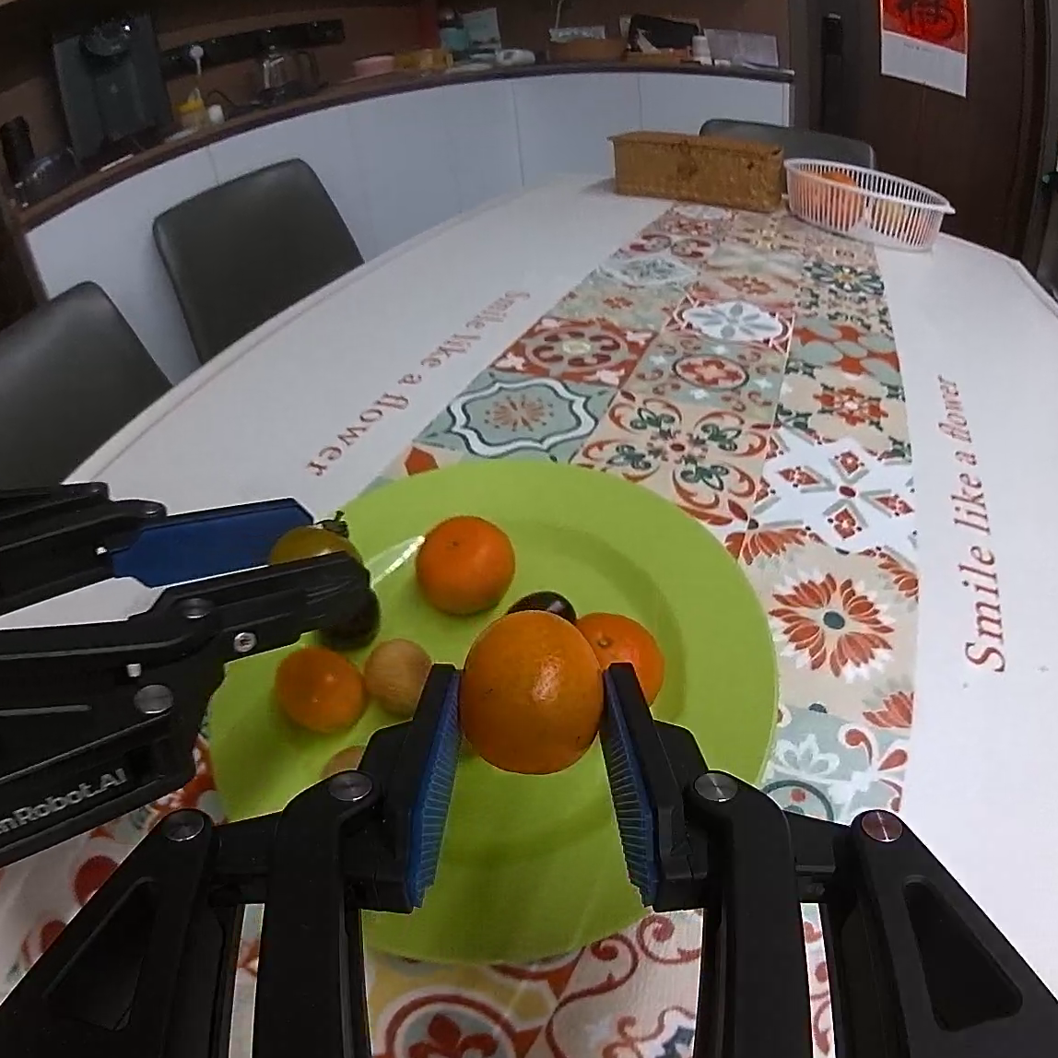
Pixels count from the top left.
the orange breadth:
2.9 centimeters.
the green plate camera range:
22.6 centimeters.
